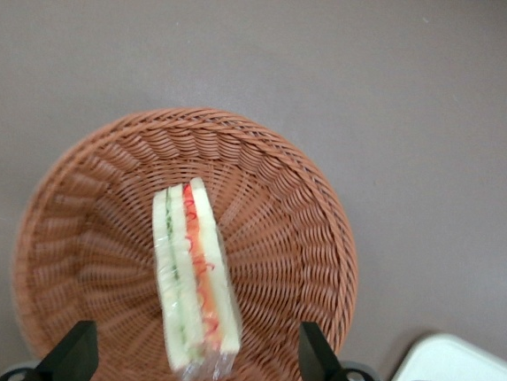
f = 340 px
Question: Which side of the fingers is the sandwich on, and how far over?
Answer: 1cm left

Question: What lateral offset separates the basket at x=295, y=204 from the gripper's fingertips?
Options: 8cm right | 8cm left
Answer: 8cm right

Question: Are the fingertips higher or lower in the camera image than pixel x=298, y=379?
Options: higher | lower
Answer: higher

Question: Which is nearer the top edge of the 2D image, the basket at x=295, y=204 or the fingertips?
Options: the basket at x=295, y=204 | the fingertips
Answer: the basket at x=295, y=204

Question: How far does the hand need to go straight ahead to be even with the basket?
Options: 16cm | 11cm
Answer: 16cm

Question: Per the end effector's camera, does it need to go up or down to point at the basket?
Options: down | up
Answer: up

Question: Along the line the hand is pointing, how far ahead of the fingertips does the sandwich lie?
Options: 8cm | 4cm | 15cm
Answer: 8cm

